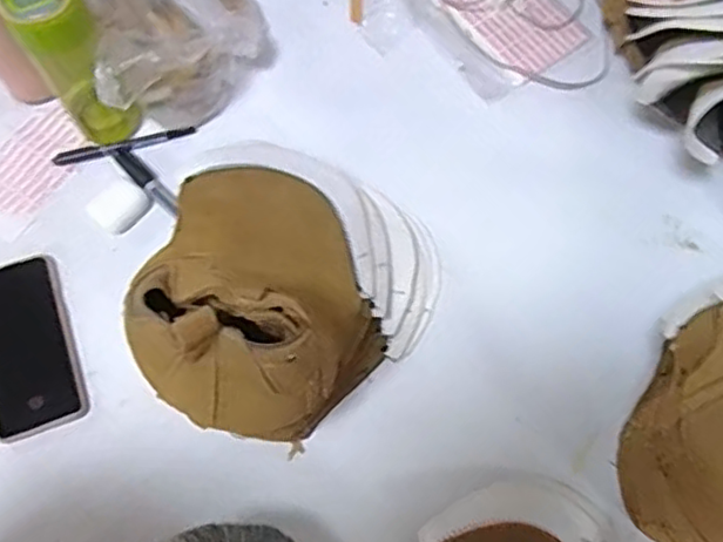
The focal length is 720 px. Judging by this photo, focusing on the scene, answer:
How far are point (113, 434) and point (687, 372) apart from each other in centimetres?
48.0

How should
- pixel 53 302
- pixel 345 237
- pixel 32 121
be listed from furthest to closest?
pixel 32 121
pixel 53 302
pixel 345 237

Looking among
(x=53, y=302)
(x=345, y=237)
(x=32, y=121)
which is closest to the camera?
(x=345, y=237)

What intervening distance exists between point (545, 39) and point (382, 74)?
0.630ft

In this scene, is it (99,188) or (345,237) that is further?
(99,188)

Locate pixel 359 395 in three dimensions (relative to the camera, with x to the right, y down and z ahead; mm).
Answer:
(-1, 114, 657)

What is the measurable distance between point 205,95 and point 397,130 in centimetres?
20.6

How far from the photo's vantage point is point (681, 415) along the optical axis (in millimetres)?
454

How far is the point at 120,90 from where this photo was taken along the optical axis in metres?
0.640

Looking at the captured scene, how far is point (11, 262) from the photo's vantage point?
71.0cm

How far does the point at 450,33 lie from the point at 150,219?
0.383m

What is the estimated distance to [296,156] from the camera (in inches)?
25.91

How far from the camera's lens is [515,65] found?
794mm

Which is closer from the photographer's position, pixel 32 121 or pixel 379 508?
pixel 379 508

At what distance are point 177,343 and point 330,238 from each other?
0.664ft

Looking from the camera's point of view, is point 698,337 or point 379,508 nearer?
point 698,337

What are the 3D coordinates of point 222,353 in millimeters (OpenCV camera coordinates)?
(-85, 51, 447)

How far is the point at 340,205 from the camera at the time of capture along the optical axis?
634 millimetres

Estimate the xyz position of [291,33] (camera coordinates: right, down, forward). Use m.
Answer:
(-0.080, -0.273, 0.831)

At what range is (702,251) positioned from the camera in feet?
2.345

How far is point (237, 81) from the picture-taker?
790 mm

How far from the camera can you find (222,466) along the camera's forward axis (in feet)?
2.091

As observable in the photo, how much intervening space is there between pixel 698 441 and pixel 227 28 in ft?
1.904
